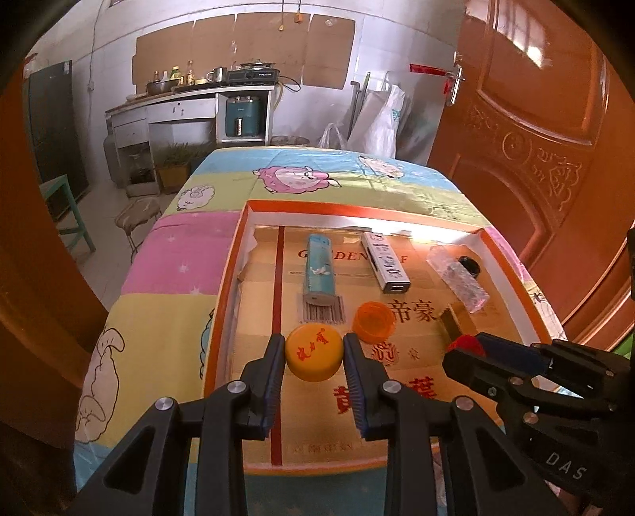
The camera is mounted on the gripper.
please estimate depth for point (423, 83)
42.6 in.
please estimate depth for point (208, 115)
45.2 in.
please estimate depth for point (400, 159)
54.4 in.
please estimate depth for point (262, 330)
6.5 in.
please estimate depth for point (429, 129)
44.5 in.
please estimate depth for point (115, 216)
50.3 in.
